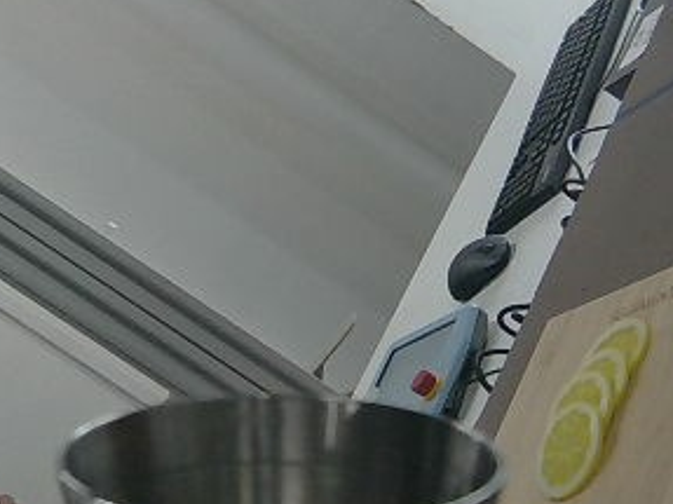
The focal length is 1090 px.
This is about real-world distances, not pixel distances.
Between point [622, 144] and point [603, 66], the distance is 56 cm.
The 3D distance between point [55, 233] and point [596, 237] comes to 41 cm.
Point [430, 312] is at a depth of 148 cm.
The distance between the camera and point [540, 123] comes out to 153 cm.
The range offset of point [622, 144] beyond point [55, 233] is 21 cm.
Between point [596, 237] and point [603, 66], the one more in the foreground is point [596, 237].
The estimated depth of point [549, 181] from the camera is 135 cm.
